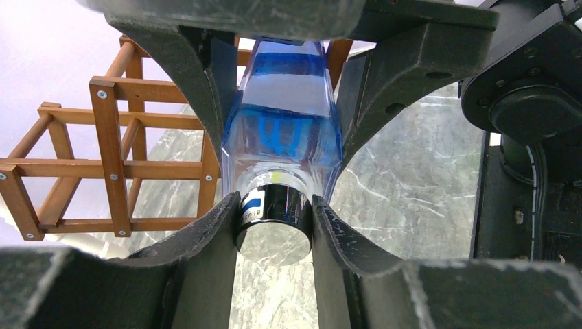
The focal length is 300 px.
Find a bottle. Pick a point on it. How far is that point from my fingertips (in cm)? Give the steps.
Where the fingertips would meet: at (278, 201), depth ≈ 14.9 cm
Bottle: at (281, 140), depth ≈ 14.5 cm
Ahead = object depth − fingertip depth = 14.5 − 14.9 = -0.4 cm
Right of the fingertips ≈ 0.2 cm
Down from the fingertips ≈ -3.0 cm
Distance = √(ahead² + right² + down²) = √((-0.4)² + 0.2² + (-3.0)²) = 3.0 cm
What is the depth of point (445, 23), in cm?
8.7
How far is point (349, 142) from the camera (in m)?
0.150
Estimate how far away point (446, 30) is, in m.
0.088
